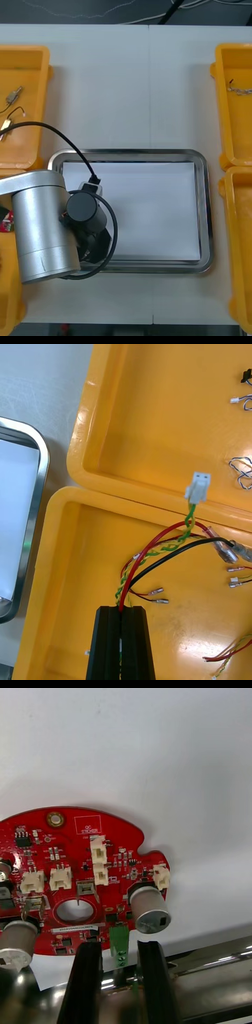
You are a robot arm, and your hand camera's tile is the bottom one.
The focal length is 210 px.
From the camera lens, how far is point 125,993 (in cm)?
12.4

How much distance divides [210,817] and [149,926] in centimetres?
5.6

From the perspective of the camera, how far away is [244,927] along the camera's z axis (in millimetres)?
126

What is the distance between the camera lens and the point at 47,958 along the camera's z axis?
4.82 inches

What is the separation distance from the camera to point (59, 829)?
7.7 cm

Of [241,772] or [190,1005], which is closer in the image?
[241,772]

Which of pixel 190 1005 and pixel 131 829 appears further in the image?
pixel 190 1005

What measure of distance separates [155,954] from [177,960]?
4.8cm

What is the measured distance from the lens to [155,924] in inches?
3.45

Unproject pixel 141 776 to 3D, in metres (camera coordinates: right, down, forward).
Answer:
(0.009, -0.031, 0.085)

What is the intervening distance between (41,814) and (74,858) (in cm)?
2.1

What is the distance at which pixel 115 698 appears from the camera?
0.242 ft

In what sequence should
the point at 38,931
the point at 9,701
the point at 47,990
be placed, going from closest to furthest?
the point at 9,701, the point at 38,931, the point at 47,990

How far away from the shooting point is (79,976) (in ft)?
0.266

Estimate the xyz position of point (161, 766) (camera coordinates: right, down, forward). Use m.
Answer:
(0.017, -0.035, 0.084)

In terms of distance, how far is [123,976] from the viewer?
0.426 feet

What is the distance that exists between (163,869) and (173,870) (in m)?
0.017

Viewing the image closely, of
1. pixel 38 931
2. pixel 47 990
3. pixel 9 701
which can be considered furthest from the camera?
pixel 47 990

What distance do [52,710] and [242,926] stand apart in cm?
14.9

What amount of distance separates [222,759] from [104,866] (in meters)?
0.066

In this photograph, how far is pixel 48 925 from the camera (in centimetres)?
10.5

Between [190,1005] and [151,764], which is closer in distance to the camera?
[151,764]

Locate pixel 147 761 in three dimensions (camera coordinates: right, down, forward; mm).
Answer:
(11, -36, 83)
